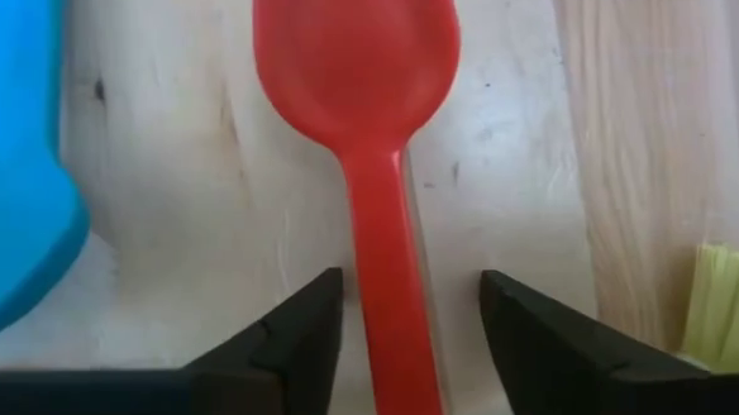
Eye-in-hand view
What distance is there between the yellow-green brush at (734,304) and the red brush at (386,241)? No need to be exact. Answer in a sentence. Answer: As the crow flies, the yellow-green brush at (734,304) to the red brush at (386,241) is 86 mm.
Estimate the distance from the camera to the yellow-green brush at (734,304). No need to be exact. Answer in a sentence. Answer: The camera sees the yellow-green brush at (734,304) at a depth of 97 mm.
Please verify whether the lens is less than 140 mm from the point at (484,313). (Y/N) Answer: Y
